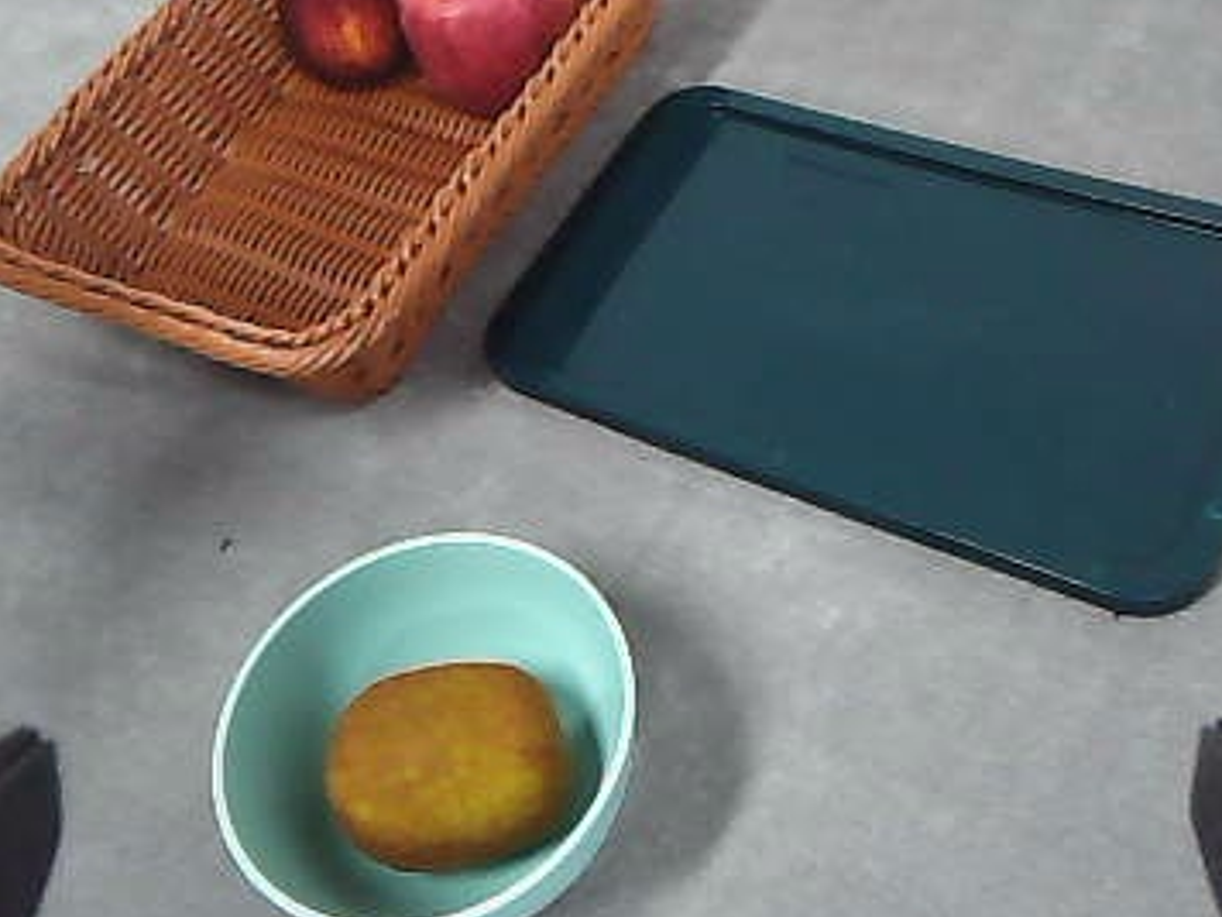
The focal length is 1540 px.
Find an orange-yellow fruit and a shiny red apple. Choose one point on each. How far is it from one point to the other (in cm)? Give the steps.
Orange-yellow fruit: at (451, 764), depth ≈ 42.8 cm
Shiny red apple: at (482, 5), depth ≈ 59.1 cm
Offset in the image plane ≈ 25.2 cm
Depth offset = 59.1 - 42.8 = 16.3 cm
Total distance = √(offset in the image plane² + depth offset²) = √(25.2² + 16.3²) = 30.0 cm
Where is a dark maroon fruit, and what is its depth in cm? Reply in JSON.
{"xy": [341, 1], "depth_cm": 62.8}
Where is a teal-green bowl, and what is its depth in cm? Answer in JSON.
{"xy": [272, 788], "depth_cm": 43.7}
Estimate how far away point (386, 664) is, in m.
0.472
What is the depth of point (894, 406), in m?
0.522
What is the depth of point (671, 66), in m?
0.654
